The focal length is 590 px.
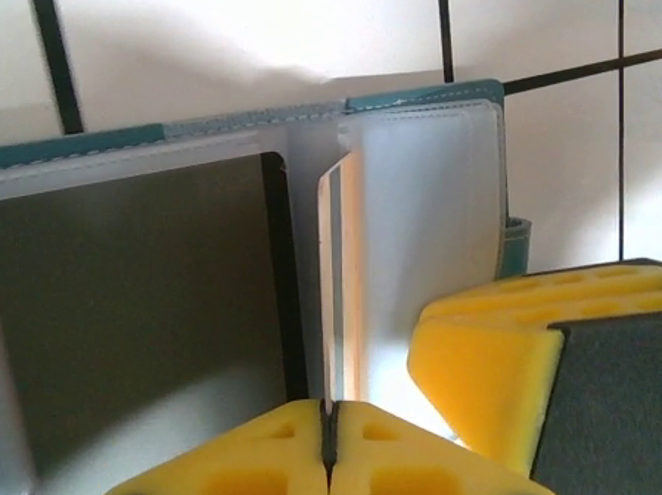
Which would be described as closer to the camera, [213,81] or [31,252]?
[31,252]

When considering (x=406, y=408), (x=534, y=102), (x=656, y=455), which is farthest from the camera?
(x=534, y=102)

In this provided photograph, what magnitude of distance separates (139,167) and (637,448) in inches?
4.03

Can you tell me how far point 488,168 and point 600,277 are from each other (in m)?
0.039

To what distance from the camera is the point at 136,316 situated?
0.100 m

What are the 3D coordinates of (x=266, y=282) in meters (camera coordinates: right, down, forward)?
(-0.013, 0.007, 0.116)

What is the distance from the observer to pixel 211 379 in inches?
4.39

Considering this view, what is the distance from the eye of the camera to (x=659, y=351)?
10.6cm

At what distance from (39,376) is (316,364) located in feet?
0.182

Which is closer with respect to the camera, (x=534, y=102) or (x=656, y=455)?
(x=656, y=455)

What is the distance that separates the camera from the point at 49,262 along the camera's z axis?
0.293 feet

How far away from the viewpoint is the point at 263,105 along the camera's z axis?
121mm

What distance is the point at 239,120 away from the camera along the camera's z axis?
0.117 metres

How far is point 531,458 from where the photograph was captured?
0.372 ft

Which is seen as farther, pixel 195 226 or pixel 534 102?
pixel 534 102

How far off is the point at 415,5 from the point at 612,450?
10.9 centimetres

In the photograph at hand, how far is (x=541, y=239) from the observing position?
199 mm

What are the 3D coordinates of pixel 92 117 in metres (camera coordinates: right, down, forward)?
(-0.042, -0.023, 0.100)

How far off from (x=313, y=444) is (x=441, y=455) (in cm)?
1.6

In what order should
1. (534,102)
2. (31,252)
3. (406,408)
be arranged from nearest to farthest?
(31,252) < (406,408) < (534,102)

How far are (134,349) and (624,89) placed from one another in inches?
8.04

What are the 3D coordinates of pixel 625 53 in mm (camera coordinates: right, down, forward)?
(111, -73, 217)

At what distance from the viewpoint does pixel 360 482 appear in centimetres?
6.8
